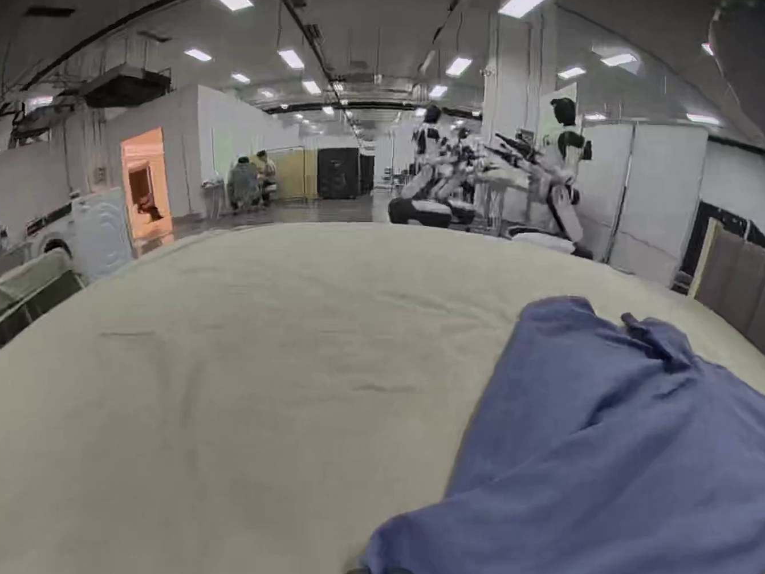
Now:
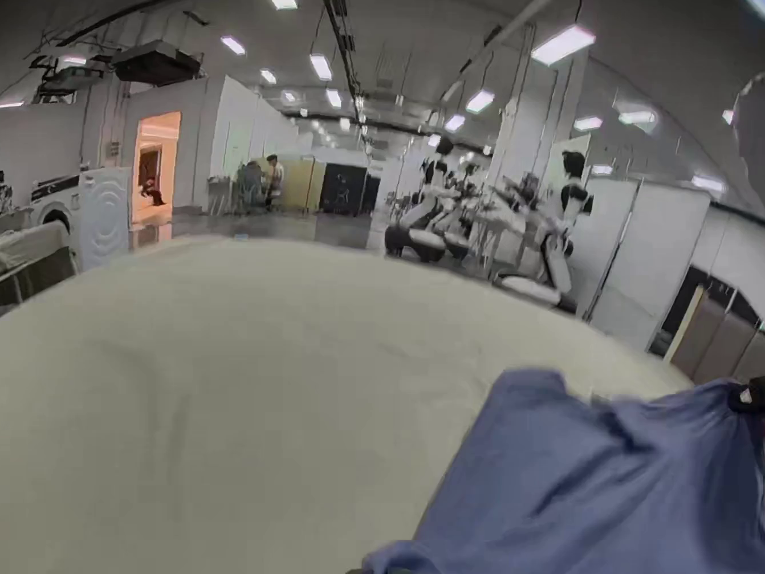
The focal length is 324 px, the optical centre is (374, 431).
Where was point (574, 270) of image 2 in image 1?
[584, 218]
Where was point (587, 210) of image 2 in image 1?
[587, 156]
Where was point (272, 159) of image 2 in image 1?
[262, 155]
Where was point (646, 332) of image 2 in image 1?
[666, 271]
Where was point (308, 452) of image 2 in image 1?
[331, 392]
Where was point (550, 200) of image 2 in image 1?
[548, 151]
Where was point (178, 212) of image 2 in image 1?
[177, 223]
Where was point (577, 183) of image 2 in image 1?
[572, 130]
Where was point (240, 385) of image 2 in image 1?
[256, 343]
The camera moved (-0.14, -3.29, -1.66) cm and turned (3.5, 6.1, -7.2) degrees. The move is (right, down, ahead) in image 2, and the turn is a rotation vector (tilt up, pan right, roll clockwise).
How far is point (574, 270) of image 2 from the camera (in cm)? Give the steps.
Match in image 1: (584, 218)
Lens distortion: too large to triangulate
Estimated depth ≈ 310.1 cm
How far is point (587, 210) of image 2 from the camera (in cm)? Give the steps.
Match in image 1: (587, 156)
Lens distortion: too large to triangulate
Estimated depth ≈ 174.1 cm
